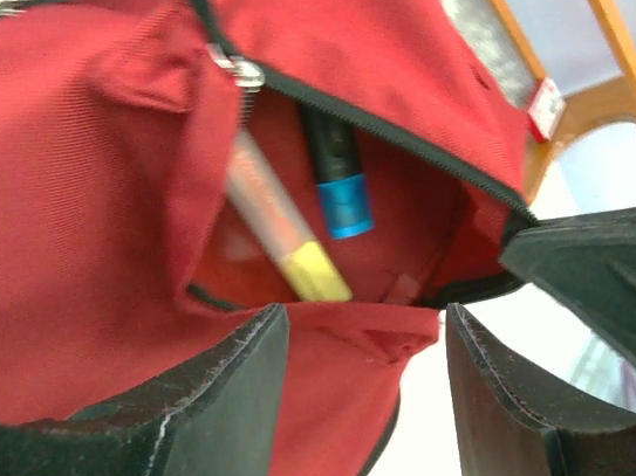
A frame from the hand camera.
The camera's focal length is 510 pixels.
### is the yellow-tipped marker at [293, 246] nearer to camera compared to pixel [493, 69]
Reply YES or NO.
YES

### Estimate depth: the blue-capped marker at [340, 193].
279mm

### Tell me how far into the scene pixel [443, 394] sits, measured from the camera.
410mm

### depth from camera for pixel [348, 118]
176mm

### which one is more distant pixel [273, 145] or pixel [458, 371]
pixel [273, 145]

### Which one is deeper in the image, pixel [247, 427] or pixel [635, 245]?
pixel [635, 245]

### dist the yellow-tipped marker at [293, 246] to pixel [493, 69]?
372mm

